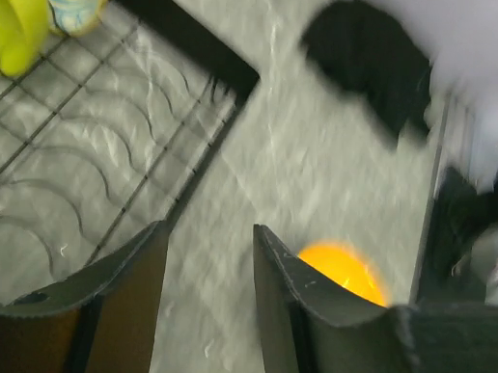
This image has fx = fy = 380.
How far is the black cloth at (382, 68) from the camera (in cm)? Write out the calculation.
True size ≈ 21.0 cm
Edge pixels: (321, 10), (425, 109)
Size in the image = √((425 - 321)² + (109 - 10)²) = 144 px
Distance from the camera = focal length × true size / size in the image = 380 × 21.0 / 144 = 55.4 cm
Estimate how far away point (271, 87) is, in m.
0.457
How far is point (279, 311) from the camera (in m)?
0.076
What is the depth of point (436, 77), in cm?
63.9
